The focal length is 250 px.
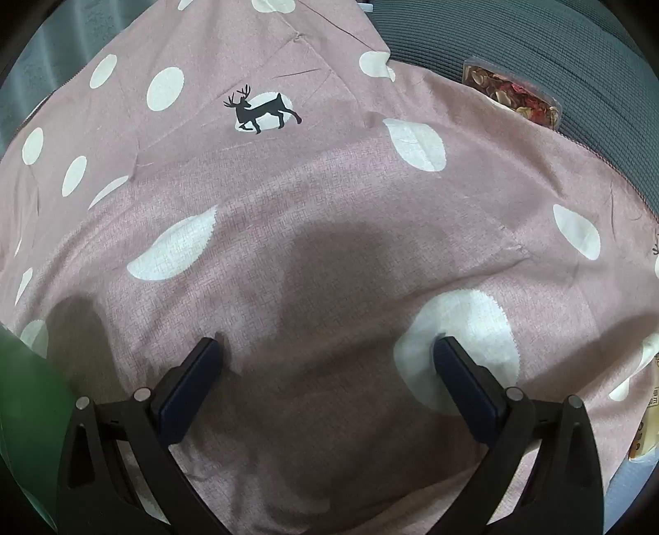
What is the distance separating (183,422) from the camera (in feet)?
0.222

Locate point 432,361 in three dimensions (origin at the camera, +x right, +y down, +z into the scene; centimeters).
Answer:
(5.3, 4.9, 11.9)

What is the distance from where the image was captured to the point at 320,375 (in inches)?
4.56

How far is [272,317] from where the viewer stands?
0.431 feet

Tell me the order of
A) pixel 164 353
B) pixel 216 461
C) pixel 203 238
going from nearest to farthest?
pixel 216 461
pixel 164 353
pixel 203 238

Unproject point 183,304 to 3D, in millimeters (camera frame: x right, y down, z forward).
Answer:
(-88, 21, 131)

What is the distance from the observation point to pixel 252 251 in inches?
5.88

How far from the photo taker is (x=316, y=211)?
16.7cm

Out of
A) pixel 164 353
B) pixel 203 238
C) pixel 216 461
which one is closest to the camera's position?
pixel 216 461

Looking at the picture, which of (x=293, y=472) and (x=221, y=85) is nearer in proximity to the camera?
(x=293, y=472)

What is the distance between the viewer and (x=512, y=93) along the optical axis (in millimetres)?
182

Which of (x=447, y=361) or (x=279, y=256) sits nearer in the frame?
(x=447, y=361)

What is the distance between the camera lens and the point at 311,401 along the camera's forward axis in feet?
0.358

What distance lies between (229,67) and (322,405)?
0.380m

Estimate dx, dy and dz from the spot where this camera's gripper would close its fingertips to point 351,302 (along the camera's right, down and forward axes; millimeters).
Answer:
(10, -18, 7)

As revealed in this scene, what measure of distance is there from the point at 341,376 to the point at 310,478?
5.5cm

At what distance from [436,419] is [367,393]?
40 millimetres

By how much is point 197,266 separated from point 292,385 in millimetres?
91

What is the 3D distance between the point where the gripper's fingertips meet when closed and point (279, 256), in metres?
0.059

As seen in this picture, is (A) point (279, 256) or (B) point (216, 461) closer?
(B) point (216, 461)

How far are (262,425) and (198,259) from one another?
10.6cm

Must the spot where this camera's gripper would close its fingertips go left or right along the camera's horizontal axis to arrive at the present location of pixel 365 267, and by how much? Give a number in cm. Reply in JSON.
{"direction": "right", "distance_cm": 1.9}

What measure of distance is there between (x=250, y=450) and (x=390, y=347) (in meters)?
0.089

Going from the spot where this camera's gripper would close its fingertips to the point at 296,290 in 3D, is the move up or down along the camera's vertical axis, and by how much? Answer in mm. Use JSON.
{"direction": "up", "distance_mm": 25}

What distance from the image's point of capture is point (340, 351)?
4.73 inches

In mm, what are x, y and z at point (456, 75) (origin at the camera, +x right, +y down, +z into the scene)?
(153, -236, 212)

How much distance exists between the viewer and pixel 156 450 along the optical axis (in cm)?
3.9
